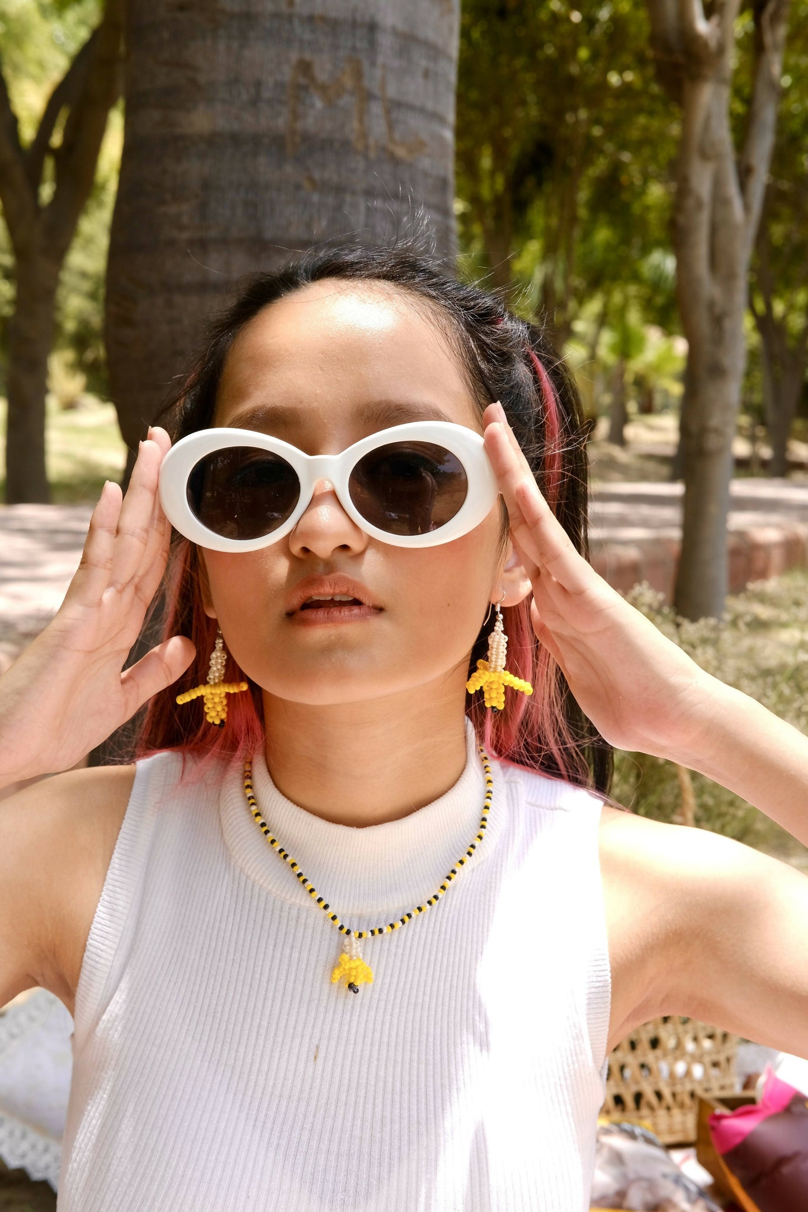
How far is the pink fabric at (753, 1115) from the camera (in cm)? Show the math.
Opposite edges: (713, 1141), (807, 1062)
Actual size: about 26.6 cm
Size in pixels = sqrt((807 - 713)^2 + (1141 - 1062)^2) = 123 px
Focal length: about 1100 px
Depth = focal length * actual size / size in pixels = 1100 * 26.6 / 123 = 237.9 cm
